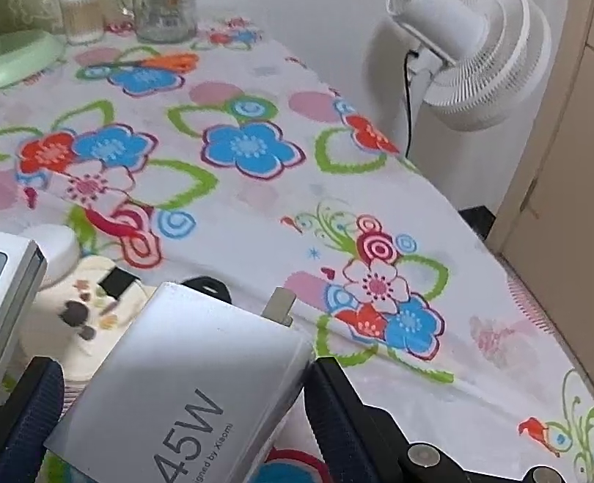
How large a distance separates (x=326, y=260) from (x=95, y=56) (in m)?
0.405

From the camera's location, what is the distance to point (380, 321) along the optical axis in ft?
0.811

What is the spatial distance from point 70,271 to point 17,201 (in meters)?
0.095

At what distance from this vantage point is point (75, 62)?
1.528ft

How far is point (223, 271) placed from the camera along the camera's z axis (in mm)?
257

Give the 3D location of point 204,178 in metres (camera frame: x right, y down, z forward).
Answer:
(-0.066, -0.045, 0.319)

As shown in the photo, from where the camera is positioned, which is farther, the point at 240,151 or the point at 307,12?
the point at 307,12

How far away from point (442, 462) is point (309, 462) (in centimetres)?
12.4

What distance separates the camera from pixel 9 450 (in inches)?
2.61

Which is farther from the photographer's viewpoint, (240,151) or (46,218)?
(240,151)

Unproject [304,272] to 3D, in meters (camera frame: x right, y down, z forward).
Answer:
(0.005, 0.018, 0.265)

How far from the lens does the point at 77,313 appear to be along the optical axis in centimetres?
21.4

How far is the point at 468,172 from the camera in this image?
1.206 m

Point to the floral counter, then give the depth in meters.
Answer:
[261, 202], 0.307 meters

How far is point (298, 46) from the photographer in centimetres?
75.5

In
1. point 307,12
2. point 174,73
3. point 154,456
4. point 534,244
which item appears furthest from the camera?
point 534,244

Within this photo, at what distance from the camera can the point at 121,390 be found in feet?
0.312

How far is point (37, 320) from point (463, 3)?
74.6cm
